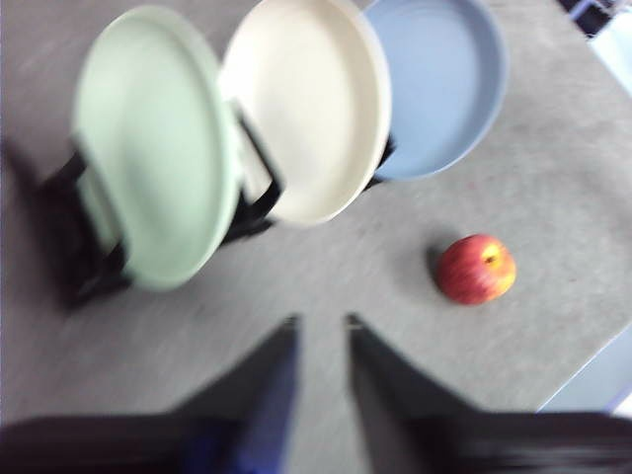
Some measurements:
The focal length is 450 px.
Question: can u tell if the apple is left or right of gripper
Options: right | left
Answer: right

Question: I'm aiming for the green plate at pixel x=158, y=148: left or right from here?
Options: right | left
Answer: left

Question: Going 0.2 metres along the direction the fingers point: short of the apple still?
Options: Yes | No
Answer: Yes

